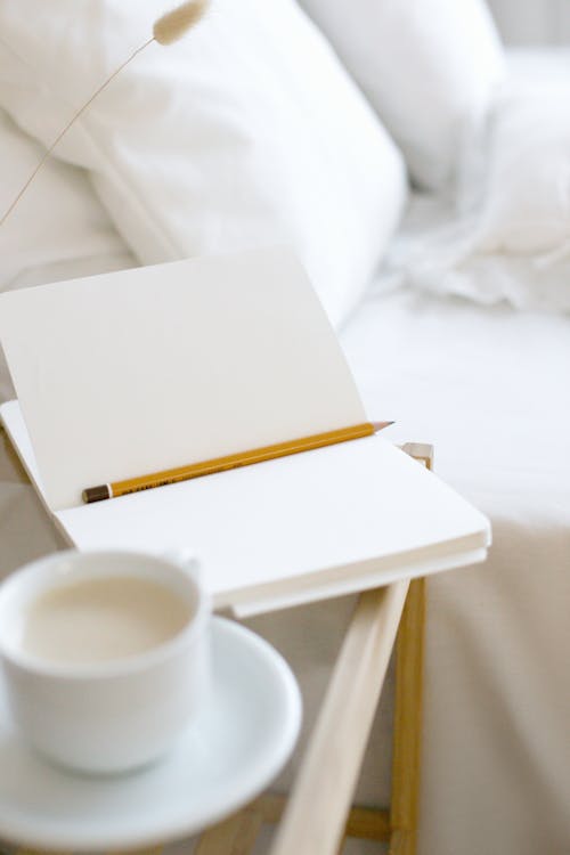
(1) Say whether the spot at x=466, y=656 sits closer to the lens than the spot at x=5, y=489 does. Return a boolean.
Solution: False
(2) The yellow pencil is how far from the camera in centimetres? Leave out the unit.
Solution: 90.4
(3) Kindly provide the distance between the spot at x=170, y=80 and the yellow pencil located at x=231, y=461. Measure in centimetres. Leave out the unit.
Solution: 37.5
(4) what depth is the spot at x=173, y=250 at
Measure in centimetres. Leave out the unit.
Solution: 116.9
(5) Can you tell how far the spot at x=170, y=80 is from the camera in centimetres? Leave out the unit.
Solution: 117.2
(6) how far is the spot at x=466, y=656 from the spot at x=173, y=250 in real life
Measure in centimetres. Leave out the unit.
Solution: 34.3
